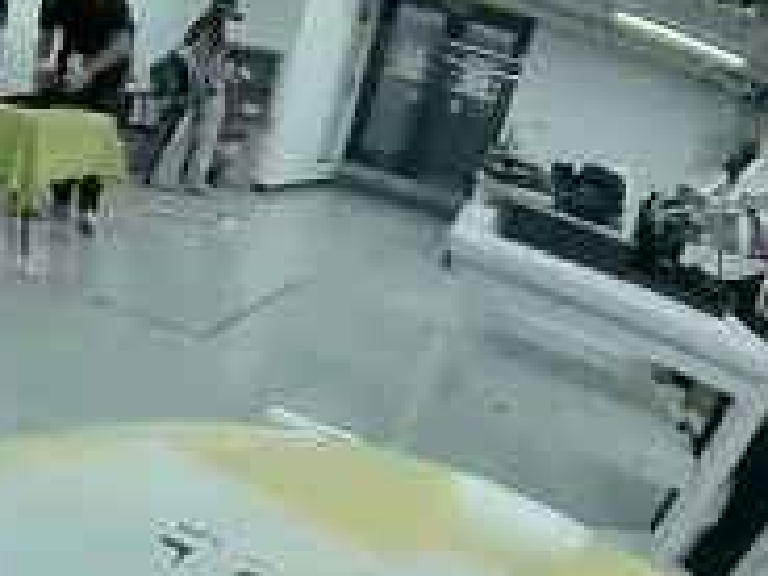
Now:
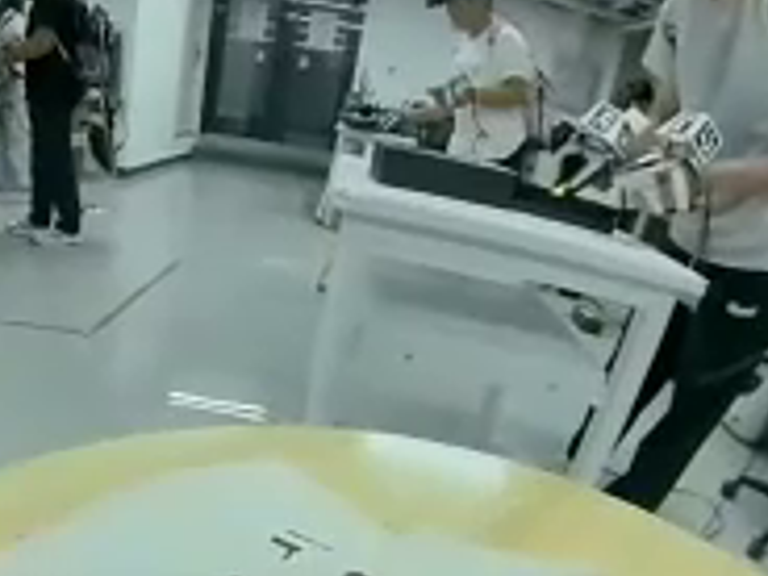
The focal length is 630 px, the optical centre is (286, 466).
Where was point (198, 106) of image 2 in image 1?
[345, 135]
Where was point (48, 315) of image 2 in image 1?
[166, 311]
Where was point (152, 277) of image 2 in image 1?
[273, 292]
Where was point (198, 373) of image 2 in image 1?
[300, 391]
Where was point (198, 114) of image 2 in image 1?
[344, 143]
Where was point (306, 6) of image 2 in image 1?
[465, 51]
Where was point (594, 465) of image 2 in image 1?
[671, 546]
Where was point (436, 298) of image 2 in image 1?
[539, 356]
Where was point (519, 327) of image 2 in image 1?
[617, 399]
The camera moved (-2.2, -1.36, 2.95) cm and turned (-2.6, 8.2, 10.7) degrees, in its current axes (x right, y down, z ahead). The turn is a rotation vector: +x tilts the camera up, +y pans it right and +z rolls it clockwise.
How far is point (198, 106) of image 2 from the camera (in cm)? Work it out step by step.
Same point in image 1: (345, 135)
Lens distortion: too large to triangulate
Depth by eye: about 591.5 cm
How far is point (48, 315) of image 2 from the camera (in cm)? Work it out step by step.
Same point in image 1: (166, 311)
Lens distortion: too large to triangulate
Depth by eye: about 249.0 cm
